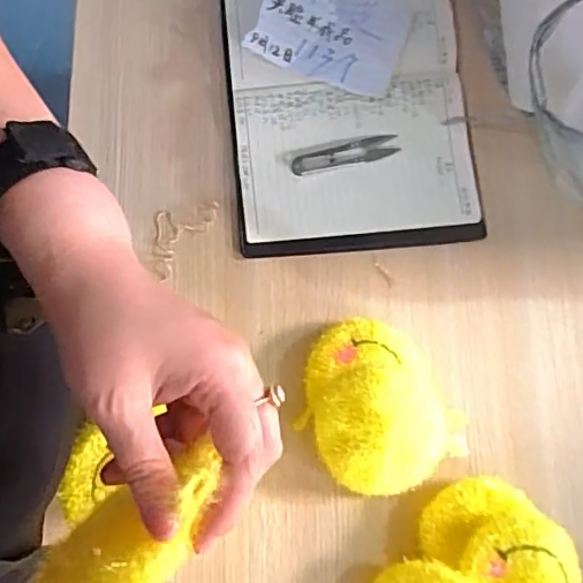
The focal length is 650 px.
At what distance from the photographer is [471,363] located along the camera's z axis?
2.247ft

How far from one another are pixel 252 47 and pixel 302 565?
0.526 m

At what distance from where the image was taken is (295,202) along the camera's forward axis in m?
0.688

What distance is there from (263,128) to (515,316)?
0.330 meters

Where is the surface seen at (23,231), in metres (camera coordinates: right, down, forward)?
(-0.118, -0.027, 0.274)

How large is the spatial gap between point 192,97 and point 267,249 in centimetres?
19.4

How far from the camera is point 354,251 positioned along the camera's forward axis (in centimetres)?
68.9

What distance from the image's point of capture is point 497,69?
2.412ft

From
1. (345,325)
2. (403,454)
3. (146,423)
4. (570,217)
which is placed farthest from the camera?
(570,217)

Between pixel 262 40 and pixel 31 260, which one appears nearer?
pixel 31 260

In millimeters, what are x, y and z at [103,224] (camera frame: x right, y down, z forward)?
(-86, -31, 289)

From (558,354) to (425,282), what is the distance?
0.152 meters

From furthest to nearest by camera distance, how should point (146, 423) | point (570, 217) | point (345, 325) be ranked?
point (570, 217)
point (345, 325)
point (146, 423)

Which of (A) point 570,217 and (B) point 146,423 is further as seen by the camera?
(A) point 570,217

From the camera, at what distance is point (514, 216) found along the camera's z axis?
717mm

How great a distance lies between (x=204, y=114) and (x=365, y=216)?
21.0cm

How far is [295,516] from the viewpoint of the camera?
64.5 centimetres

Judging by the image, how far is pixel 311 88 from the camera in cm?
70.3

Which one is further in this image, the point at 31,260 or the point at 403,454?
the point at 403,454

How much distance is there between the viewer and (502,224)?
71.5cm

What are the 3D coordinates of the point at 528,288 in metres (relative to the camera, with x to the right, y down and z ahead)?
(0.245, -0.005, 0.704)

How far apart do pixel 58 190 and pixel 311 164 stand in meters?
0.442

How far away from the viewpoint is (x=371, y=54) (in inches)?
27.91
